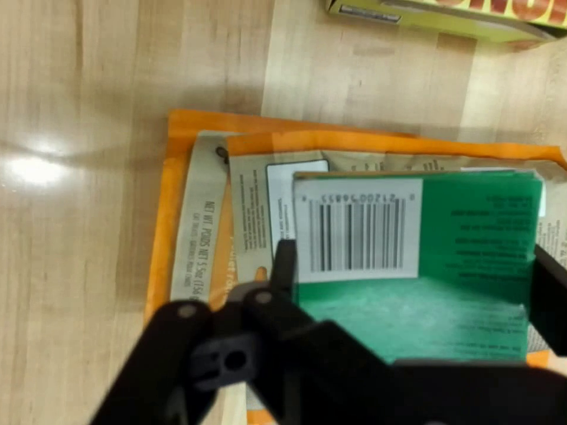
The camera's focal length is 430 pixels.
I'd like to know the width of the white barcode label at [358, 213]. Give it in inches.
About 1.6 in, judging by the image.

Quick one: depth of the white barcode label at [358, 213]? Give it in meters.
Somewhere near 0.145 m.

